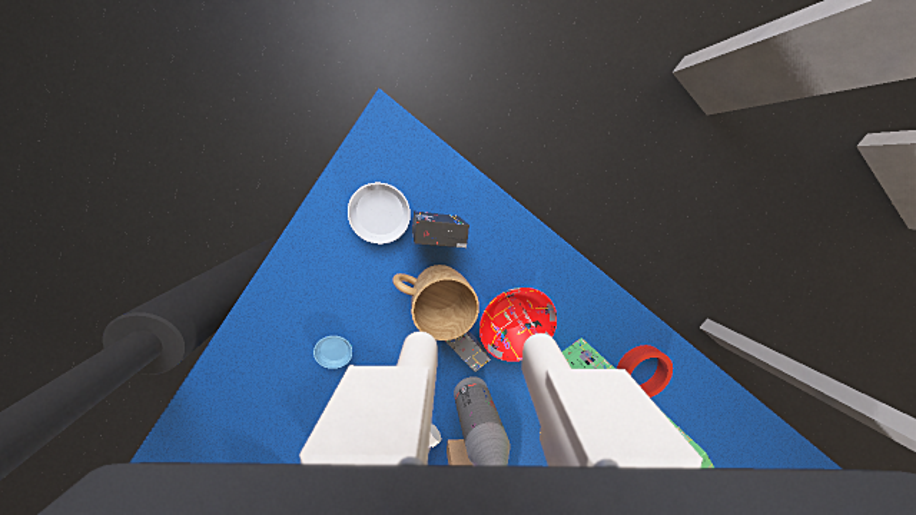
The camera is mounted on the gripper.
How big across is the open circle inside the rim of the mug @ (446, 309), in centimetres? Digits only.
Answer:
8
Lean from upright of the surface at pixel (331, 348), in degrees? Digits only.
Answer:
89
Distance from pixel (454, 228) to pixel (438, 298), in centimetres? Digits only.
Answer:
14
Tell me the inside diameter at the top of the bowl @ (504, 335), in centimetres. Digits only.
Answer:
12
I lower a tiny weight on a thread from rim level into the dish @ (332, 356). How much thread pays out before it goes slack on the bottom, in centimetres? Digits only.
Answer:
1
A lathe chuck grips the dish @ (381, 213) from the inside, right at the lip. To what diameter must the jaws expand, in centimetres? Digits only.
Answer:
8
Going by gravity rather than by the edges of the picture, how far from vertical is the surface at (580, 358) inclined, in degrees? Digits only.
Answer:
0
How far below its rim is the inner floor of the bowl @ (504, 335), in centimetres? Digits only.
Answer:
4
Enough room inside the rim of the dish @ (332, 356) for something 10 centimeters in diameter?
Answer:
No.
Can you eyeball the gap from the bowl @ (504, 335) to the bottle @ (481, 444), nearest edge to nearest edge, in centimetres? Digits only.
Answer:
6
